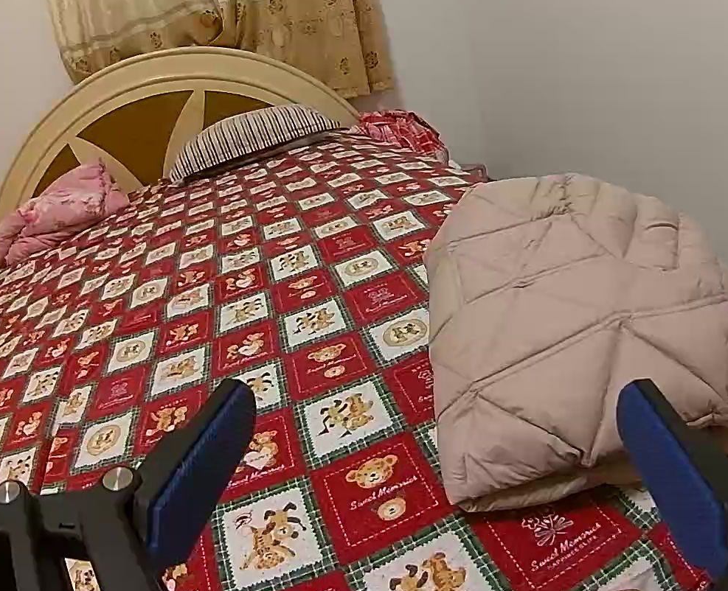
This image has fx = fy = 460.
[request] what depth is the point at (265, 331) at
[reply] 0.59 metres
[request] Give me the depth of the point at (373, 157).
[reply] 1.29 metres
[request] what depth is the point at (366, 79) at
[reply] 1.87 metres
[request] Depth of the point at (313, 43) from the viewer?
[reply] 1.77 metres
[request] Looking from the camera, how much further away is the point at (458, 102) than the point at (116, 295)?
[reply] 1.28 metres
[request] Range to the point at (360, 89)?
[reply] 1.89 metres
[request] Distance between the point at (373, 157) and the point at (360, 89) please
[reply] 0.78 metres
